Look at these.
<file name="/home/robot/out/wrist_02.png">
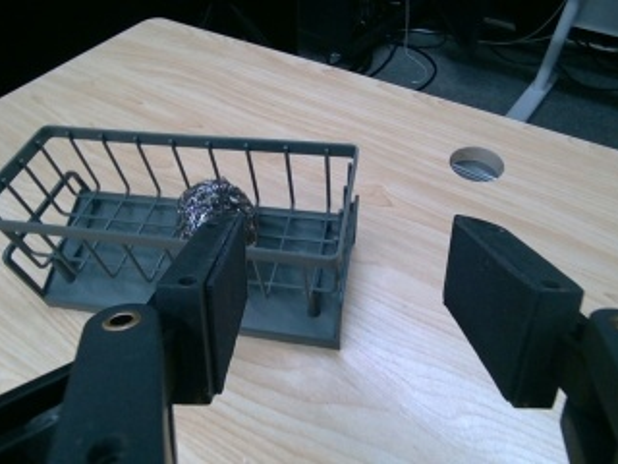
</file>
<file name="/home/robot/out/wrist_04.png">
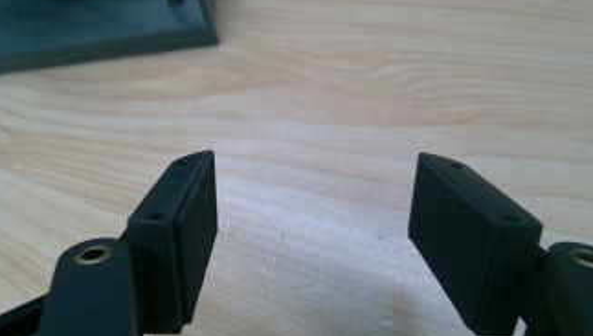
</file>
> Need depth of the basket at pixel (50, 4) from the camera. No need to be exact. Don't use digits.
twenty-one centimetres
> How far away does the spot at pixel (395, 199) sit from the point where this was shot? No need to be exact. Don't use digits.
fifteen centimetres
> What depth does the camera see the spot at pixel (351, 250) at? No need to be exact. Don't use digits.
fourteen centimetres
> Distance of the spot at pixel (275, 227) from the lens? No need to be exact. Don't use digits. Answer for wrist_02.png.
thirty-one centimetres
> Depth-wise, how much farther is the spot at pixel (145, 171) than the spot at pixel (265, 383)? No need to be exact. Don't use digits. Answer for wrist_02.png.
fourteen centimetres
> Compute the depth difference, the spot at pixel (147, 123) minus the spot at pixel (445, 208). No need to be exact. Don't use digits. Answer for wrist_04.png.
nine centimetres
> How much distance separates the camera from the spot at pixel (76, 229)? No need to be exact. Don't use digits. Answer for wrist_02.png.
twenty-four centimetres
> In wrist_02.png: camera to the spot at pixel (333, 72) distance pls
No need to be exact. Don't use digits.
fifty-one centimetres
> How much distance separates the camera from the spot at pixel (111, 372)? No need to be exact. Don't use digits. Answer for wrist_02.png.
six centimetres
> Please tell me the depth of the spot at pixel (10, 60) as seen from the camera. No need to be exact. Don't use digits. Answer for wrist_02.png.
seventy-eight centimetres
